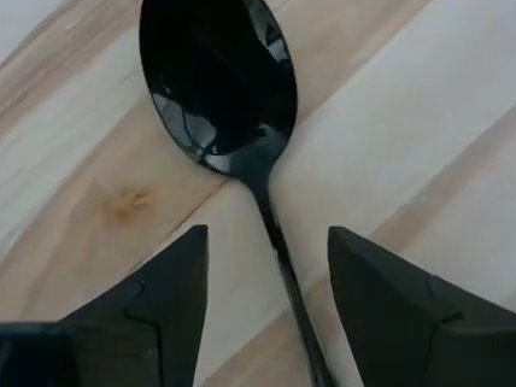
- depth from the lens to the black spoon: 12.1cm.
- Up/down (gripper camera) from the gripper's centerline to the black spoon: Up.
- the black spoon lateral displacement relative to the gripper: Left by 1.7cm.
